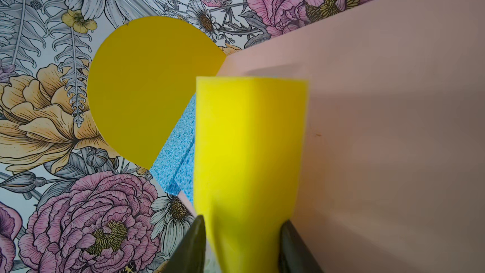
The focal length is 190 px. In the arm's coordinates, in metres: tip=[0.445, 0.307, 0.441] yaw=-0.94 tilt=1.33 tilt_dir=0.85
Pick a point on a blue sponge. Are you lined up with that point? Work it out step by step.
Blue sponge: at (172, 169)
Where the gripper would land, going straight down: (238, 224)
Offset right in the picture ≈ -0.107 m
Offset up in the picture ≈ 0.076 m
Picture right, in the arm's axes = (cos(yaw), sin(yaw)) = (cos(-0.94), sin(-0.94)) = (0.590, -0.808)
Picture up, in the arm's axes = (-sin(yaw), cos(yaw)) = (0.808, 0.590)
Move = offset right × picture right + offset up × picture up = -0.107 × (0.590, -0.808) + 0.076 × (0.808, 0.590) = (-0.002, 0.131) m
Target = tip + move = (0.445, 0.307) + (-0.002, 0.131) = (0.443, 0.438) m
Distance to move = √((-0.002)² + 0.131²) = 0.131 m
Lined up (within 0.02 m)? 0.131 ≥ 0.02, so no
